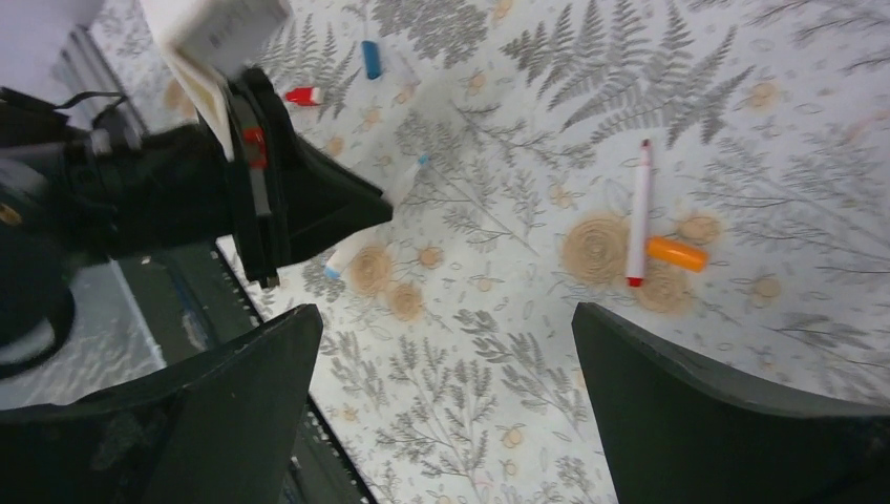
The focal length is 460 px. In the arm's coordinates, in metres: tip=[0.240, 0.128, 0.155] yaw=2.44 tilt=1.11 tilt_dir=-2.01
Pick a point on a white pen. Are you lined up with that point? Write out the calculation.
White pen: at (635, 272)
Going straight down, the gripper lands at: (563, 323)
Gap right in the picture: about 0.045 m
Gap up in the picture: about 0.027 m
Picture right, in the arm's axes = (cos(yaw), sin(yaw)) = (cos(2.44), sin(2.44)) = (-0.764, 0.645)
Picture up, in the arm's axes = (-sin(yaw), cos(yaw)) = (-0.645, -0.764)
Move = gap right * picture right + gap up * picture up = 0.045 * (-0.764, 0.645) + 0.027 * (-0.645, -0.764) = (-0.052, 0.008) m
Goal = tip + move = (0.240, 0.128) + (-0.052, 0.008) = (0.188, 0.136) m
Distance to move = sqrt((-0.052)^2 + 0.008^2) = 0.053 m
Lined up (within 0.02 m)? 0.053 >= 0.02, so no
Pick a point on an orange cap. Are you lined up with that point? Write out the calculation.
Orange cap: at (675, 252)
Going straight down, the gripper lands at: (563, 323)
Gap right in the picture: about 0.066 m
Gap up in the picture: about 0.038 m
Picture right, in the arm's axes = (cos(yaw), sin(yaw)) = (cos(2.44), sin(2.44)) = (-0.764, 0.645)
Picture up, in the arm's axes = (-sin(yaw), cos(yaw)) = (-0.645, -0.764)
Move = gap right * picture right + gap up * picture up = 0.066 * (-0.764, 0.645) + 0.038 * (-0.645, -0.764) = (-0.075, 0.014) m
Goal = tip + move = (0.240, 0.128) + (-0.075, 0.014) = (0.165, 0.142) m
Distance to move = sqrt((-0.075)^2 + 0.014^2) = 0.076 m
Lined up (within 0.02 m)? 0.076 >= 0.02, so no
